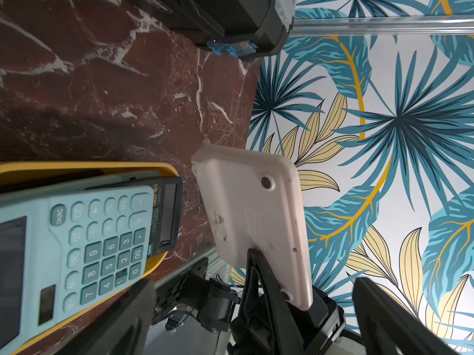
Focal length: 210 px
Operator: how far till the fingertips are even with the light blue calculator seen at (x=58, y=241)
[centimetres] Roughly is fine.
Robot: Approximately 7 centimetres.
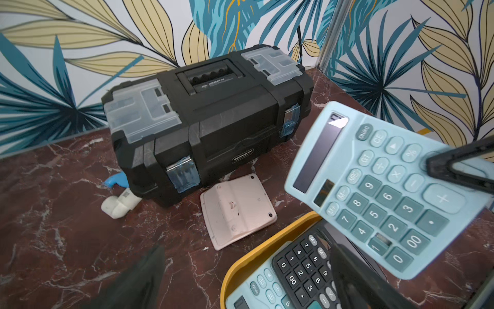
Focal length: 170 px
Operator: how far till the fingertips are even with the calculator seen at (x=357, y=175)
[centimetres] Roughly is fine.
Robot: Approximately 9 centimetres.
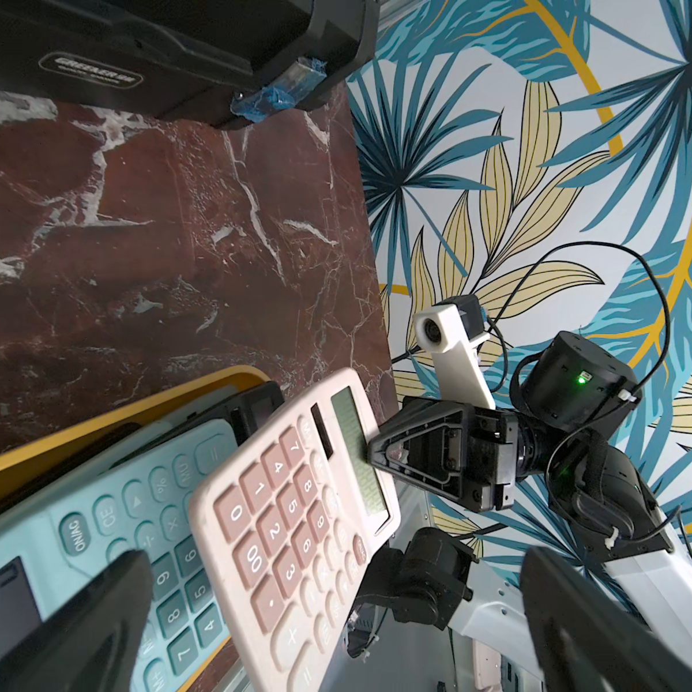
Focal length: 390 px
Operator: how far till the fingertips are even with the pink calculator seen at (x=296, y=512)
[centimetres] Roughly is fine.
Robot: Approximately 8 centimetres.
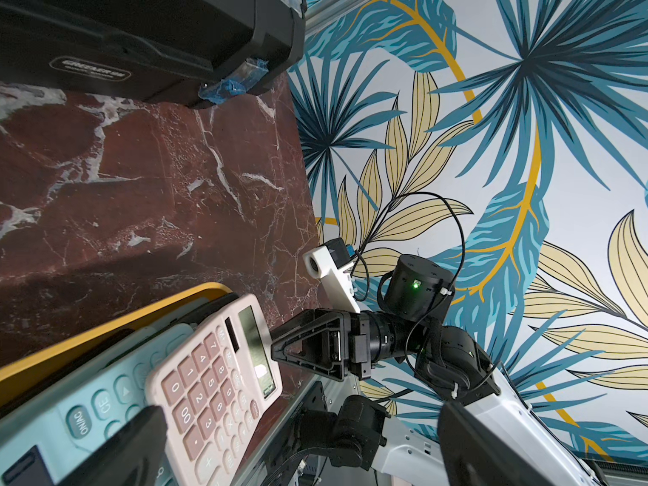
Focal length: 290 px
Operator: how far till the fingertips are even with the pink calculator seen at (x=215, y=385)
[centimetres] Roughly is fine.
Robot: Approximately 10 centimetres.
